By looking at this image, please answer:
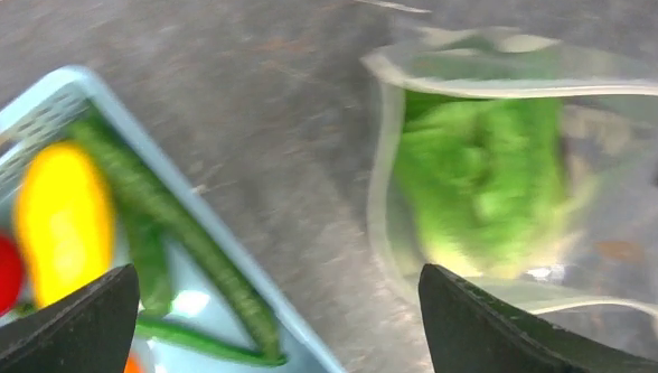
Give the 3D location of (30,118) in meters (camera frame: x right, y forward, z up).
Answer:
(-0.188, 0.291, 0.043)

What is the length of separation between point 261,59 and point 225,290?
187mm

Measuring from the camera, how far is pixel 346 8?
0.412 metres

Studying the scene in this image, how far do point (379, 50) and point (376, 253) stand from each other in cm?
16.9

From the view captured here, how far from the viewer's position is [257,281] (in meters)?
0.307

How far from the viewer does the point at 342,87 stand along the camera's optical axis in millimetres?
409

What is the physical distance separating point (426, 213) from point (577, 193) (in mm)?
82

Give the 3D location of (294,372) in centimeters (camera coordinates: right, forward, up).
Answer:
(-2.9, 39.0, -15.3)

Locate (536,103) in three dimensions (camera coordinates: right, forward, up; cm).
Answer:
(10.6, 26.2, 4.2)

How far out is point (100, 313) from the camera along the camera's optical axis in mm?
111

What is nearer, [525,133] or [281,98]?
[525,133]

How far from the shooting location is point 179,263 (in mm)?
374

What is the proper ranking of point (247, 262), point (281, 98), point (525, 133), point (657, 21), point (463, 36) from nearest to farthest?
point (525, 133) → point (247, 262) → point (281, 98) → point (463, 36) → point (657, 21)

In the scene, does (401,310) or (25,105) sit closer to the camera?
(25,105)

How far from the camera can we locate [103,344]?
11.2cm

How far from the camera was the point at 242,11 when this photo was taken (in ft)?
1.297

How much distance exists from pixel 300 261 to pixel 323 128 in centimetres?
11.1

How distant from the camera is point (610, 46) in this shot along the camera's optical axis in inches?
17.94

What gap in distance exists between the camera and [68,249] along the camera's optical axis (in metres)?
0.315

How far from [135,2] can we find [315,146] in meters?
0.183

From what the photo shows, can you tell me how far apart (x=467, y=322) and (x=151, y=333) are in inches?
12.01

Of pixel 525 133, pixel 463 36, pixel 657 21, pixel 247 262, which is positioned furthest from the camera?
pixel 657 21
